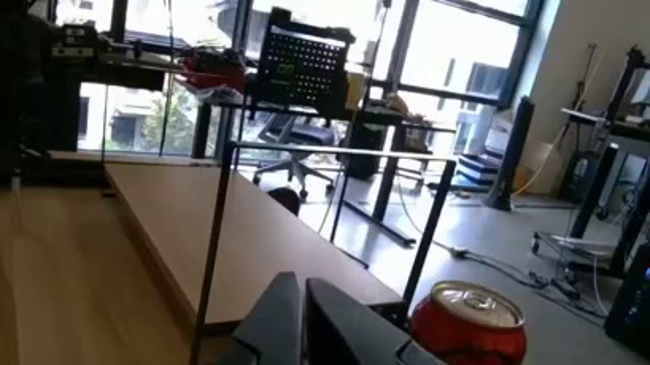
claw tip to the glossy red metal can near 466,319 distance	208 mm
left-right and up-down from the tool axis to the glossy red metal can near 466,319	right 101 mm and down 103 mm
